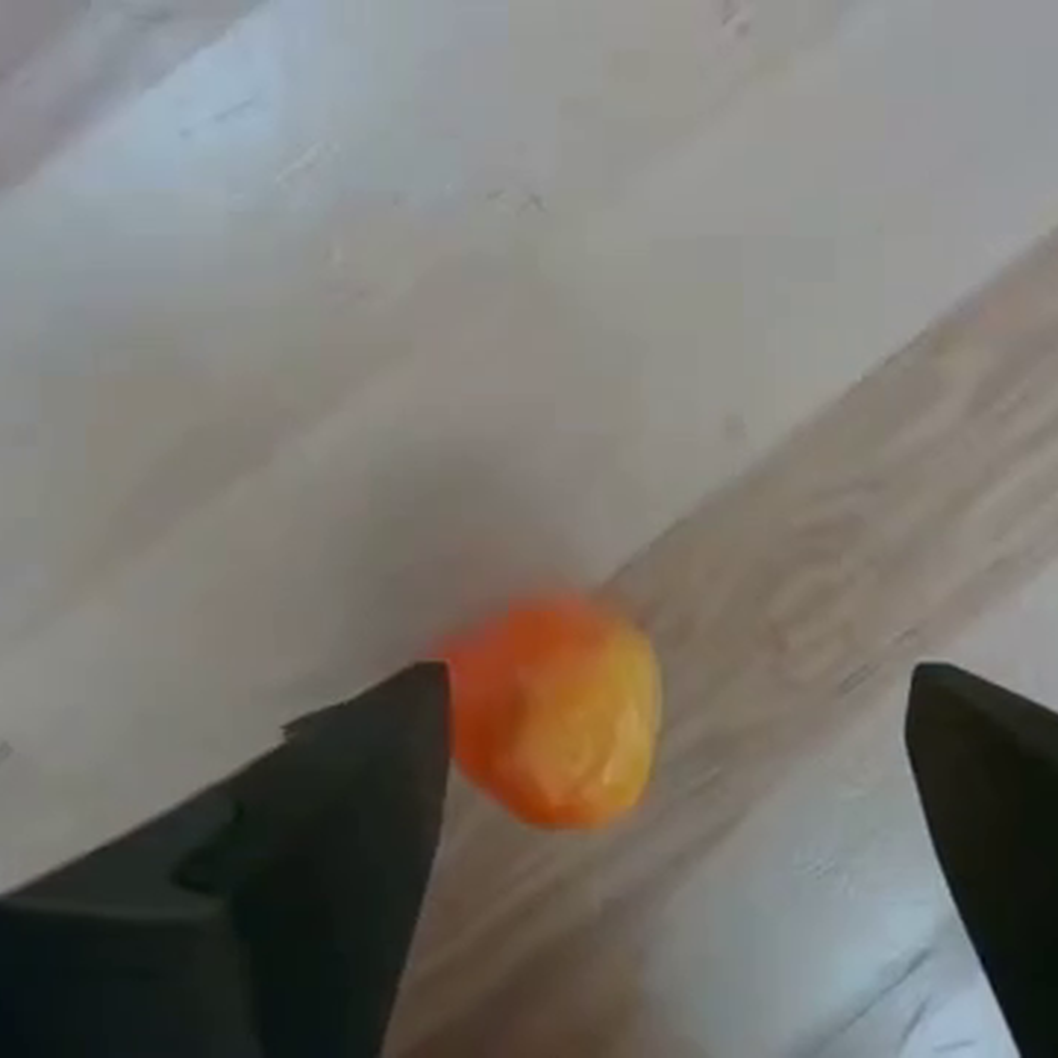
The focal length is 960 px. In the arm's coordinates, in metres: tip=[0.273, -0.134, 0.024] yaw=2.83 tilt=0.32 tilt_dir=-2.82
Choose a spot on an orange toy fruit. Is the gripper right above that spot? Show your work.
Orange toy fruit: at (553, 671)
Going straight down, the gripper lands at: (657, 667)
Gap right in the picture ≈ -0.014 m
Gap up in the picture ≈ 0.001 m
Picture right, in the arm's axes = (cos(yaw), sin(yaw)) = (cos(2.83), sin(2.83)) = (-0.952, 0.307)
Picture up, in the arm's axes = (-sin(yaw), cos(yaw)) = (-0.307, -0.952)
Move = gap right · picture right + gap up · picture up = -0.014 · (-0.952, 0.307) + 0.001 · (-0.307, -0.952) = (0.013, -0.005) m
Goal = tip + move = (0.273, -0.134) + (0.013, -0.005) = (0.286, -0.139) m
Length of the move = √(0.013² + (-0.005)²) = 0.014 m
Lined up (within 0.02 m)? 0.014 < 0.02, so yes
